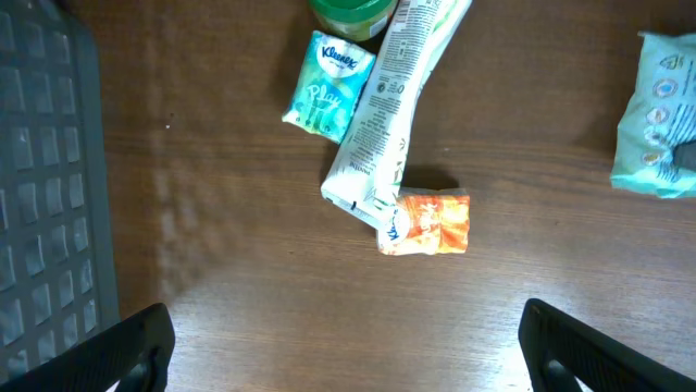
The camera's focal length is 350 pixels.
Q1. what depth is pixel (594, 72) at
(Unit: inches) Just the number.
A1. 11.2

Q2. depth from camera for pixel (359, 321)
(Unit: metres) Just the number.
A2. 0.340

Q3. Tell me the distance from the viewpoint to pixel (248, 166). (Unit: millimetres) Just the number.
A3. 319

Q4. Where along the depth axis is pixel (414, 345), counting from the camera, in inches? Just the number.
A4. 13.4

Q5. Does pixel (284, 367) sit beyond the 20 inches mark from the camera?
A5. no

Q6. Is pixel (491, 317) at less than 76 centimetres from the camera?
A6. yes

